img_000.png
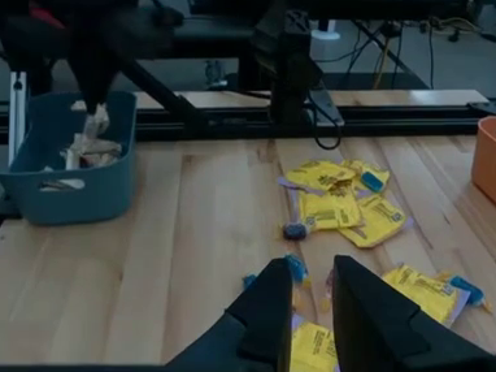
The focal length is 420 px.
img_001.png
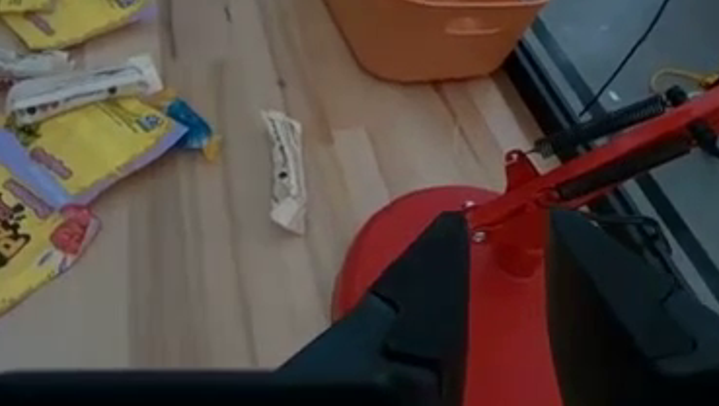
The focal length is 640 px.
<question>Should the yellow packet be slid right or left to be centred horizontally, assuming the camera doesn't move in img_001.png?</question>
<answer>right</answer>
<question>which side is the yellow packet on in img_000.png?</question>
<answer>right</answer>
